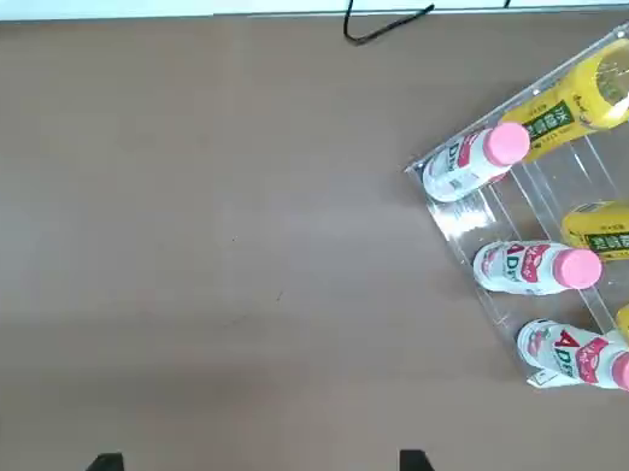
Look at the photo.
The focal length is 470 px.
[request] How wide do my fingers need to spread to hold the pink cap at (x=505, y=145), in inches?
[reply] 1.7 inches
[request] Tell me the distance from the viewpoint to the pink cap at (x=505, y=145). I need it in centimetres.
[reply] 43.8 centimetres
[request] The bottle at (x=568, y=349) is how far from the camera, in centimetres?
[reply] 52.9 centimetres
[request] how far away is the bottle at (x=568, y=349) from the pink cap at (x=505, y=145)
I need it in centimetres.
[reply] 25.2 centimetres
